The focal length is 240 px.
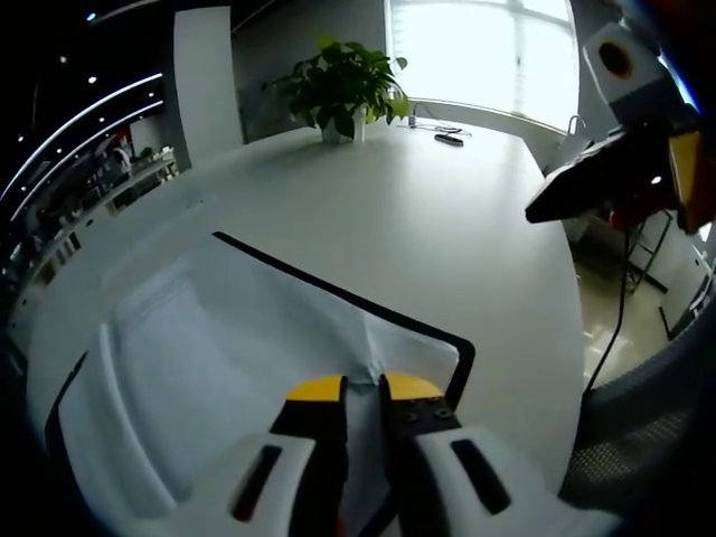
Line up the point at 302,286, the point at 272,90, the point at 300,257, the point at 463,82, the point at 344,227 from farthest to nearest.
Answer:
the point at 272,90, the point at 463,82, the point at 344,227, the point at 300,257, the point at 302,286

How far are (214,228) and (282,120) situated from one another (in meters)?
3.004

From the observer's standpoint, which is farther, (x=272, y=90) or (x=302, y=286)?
(x=272, y=90)

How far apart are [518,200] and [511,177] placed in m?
0.143

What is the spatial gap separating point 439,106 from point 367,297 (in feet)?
7.231

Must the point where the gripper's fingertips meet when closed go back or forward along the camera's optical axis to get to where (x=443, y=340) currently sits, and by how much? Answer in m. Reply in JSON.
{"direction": "forward", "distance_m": 0.028}

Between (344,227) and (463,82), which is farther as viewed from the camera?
(463,82)

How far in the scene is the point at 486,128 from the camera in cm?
157.8

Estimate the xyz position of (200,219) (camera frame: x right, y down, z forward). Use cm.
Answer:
(-26.0, -7.8, 31.0)

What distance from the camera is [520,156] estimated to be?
0.595 m

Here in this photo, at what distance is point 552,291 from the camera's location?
0.166 m

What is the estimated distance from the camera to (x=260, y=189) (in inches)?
14.85

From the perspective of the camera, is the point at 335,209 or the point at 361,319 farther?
the point at 335,209

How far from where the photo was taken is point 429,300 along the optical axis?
0.563 feet

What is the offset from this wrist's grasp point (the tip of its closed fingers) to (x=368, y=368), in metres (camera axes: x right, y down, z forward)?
(0.000, -0.002, 0.009)

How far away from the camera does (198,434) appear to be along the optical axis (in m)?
0.084

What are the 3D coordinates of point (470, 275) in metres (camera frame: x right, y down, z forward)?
(0.093, 0.007, 0.189)

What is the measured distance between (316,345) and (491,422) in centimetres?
11.6

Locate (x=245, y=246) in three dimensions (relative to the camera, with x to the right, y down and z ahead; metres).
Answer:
(-0.129, -0.024, 0.239)

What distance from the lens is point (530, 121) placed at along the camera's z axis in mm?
1316

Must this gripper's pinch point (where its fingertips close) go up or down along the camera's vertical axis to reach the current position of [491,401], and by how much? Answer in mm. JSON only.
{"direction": "down", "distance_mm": 20}

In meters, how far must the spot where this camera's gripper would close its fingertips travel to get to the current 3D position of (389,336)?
0.033

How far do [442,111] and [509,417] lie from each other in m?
2.269

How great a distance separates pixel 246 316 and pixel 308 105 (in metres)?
0.628

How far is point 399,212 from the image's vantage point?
0.278 metres

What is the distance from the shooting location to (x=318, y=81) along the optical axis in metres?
0.496

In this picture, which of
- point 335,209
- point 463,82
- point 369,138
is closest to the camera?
point 335,209
